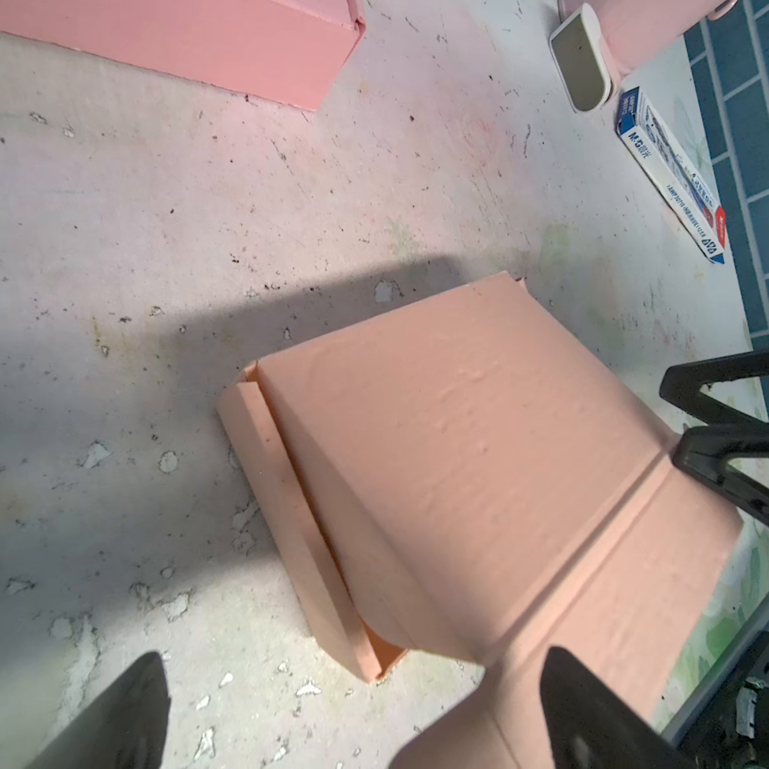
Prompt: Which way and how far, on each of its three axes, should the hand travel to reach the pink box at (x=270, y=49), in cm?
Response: left by 3.0, up by 13.5, forward by 16.1

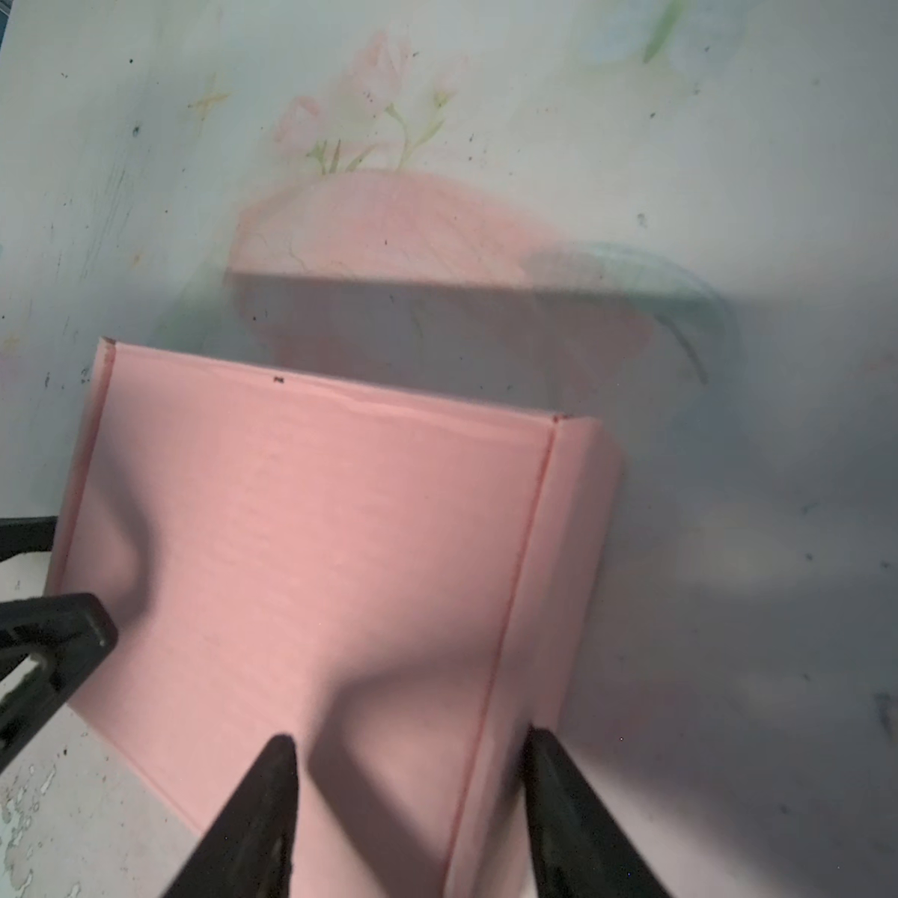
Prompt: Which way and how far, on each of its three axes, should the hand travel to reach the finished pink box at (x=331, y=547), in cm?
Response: left by 1.3, up by 2.7, forward by 2.5

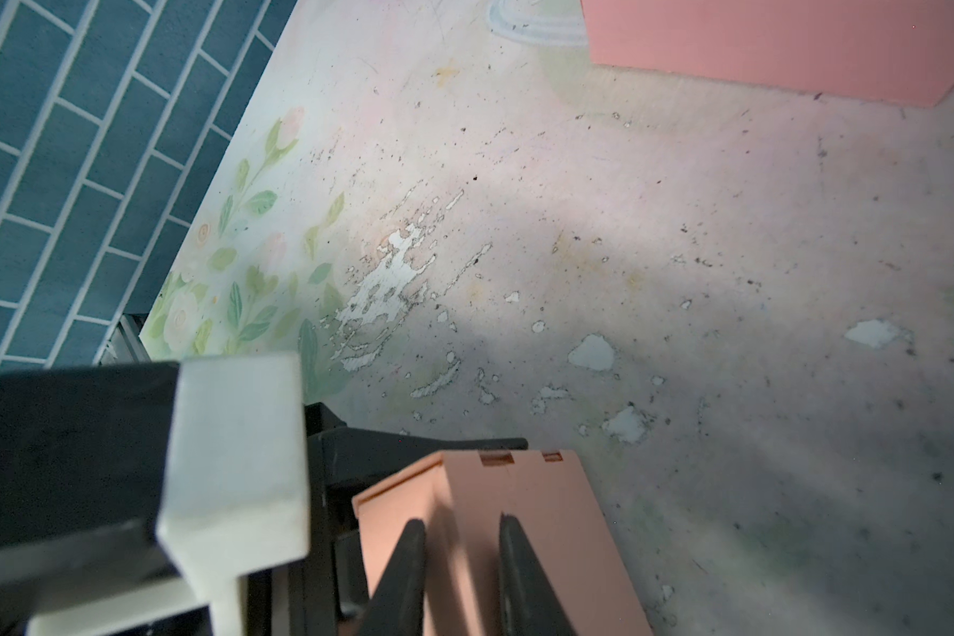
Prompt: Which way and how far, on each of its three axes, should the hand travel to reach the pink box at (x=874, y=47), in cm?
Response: right by 15.8, up by 11.6, forward by 10.3

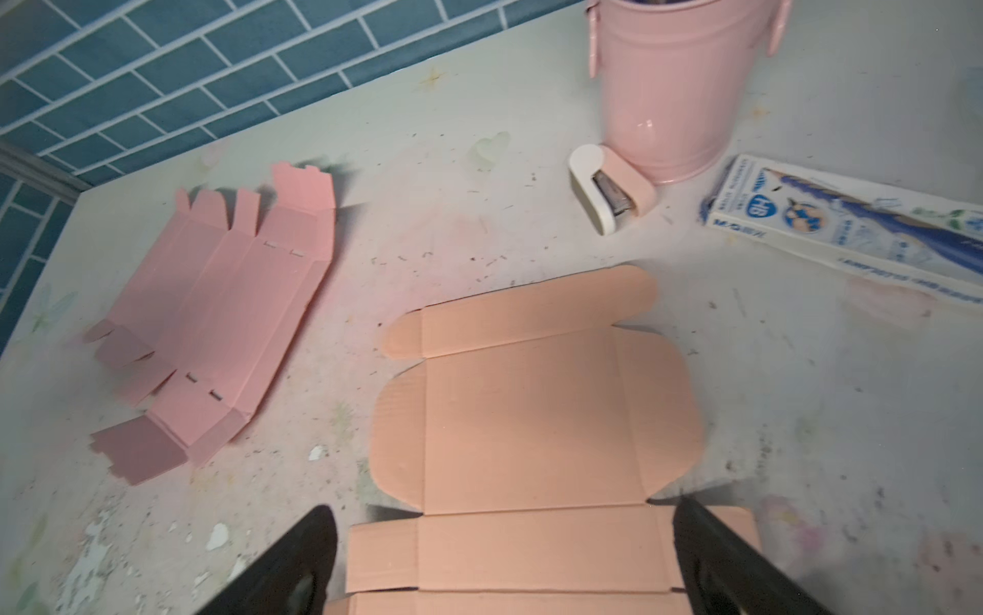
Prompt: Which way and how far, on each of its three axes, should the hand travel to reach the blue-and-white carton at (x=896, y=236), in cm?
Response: right by 22.3, up by 4.1, forward by 12.9

